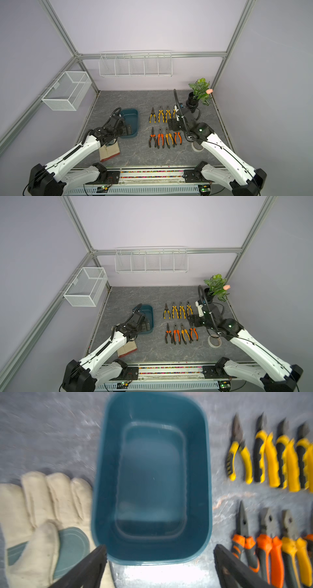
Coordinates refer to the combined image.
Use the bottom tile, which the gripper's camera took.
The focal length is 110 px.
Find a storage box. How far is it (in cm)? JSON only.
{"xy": [108, 477], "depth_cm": 17.6}
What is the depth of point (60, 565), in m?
0.17
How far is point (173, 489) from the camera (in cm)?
22.2
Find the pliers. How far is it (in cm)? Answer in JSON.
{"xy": [271, 459], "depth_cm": 26.2}
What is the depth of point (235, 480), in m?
0.25
